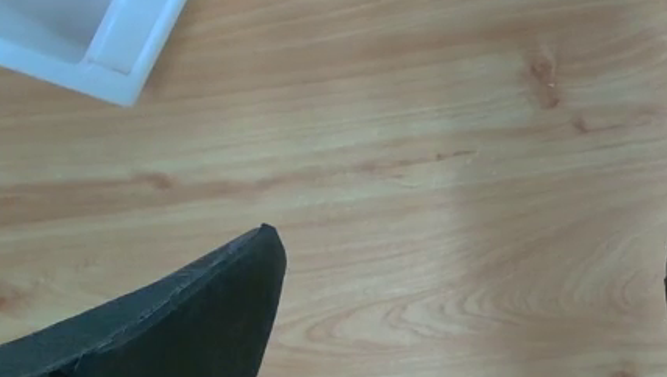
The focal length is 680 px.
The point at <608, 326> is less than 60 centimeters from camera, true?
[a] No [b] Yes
[b] Yes

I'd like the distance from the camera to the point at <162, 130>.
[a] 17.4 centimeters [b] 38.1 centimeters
[b] 38.1 centimeters

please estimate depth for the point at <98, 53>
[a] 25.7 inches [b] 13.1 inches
[b] 13.1 inches

